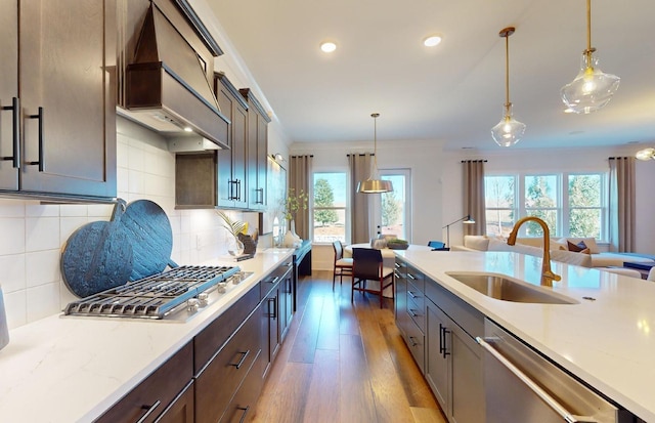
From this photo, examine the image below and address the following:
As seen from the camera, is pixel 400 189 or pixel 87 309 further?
pixel 400 189

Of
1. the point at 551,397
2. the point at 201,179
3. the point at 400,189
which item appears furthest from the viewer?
the point at 400,189

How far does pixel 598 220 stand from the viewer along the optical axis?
6.41 m

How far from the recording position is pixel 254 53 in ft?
8.59

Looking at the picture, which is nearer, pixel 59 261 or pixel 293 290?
pixel 59 261

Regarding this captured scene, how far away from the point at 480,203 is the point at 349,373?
5726mm

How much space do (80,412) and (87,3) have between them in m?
1.18

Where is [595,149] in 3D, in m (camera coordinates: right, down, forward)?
(6.35, -1.48, 6.34)

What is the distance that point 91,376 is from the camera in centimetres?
66

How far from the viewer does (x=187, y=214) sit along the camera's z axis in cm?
201

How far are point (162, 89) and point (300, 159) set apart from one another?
192 inches

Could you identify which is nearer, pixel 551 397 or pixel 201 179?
pixel 551 397

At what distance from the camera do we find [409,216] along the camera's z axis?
5980 mm

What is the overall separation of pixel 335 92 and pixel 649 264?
6.04 metres

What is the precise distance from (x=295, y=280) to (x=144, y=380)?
255 centimetres

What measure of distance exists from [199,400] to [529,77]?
418 cm

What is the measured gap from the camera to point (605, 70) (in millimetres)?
2951

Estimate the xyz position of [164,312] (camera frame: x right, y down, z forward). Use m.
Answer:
(-0.62, 0.38, 1.01)

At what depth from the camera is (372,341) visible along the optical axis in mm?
2688

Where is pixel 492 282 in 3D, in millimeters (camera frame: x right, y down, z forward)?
(1148, 490, 1855)

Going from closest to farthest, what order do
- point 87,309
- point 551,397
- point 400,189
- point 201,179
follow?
1. point 551,397
2. point 87,309
3. point 201,179
4. point 400,189

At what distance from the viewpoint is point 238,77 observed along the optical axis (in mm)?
2844

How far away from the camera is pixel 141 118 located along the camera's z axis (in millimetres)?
1267
